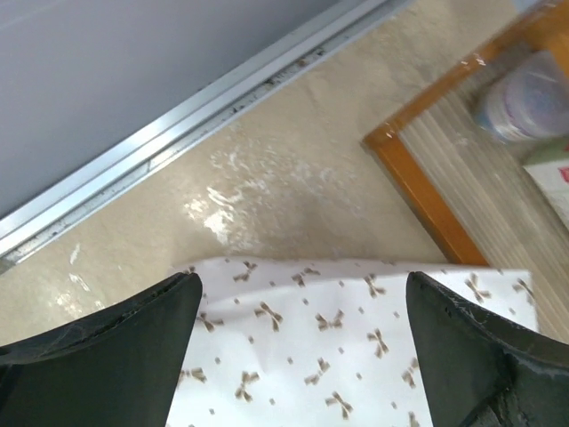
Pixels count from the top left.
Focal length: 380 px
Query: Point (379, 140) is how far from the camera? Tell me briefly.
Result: 27.2 centimeters or so.
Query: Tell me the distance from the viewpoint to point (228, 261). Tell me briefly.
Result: Its depth is about 24.6 centimeters.
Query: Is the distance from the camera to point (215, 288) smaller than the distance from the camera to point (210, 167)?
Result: yes
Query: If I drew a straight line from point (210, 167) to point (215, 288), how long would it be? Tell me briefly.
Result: Close to 10.4 centimeters.
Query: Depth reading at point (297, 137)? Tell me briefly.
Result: Roughly 29.9 centimeters.
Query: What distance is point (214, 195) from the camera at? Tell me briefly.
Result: 29.2 centimeters, roughly.
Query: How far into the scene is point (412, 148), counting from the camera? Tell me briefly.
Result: Depth: 29.9 centimeters.
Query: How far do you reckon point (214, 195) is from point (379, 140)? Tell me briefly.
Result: Just about 12.8 centimeters.
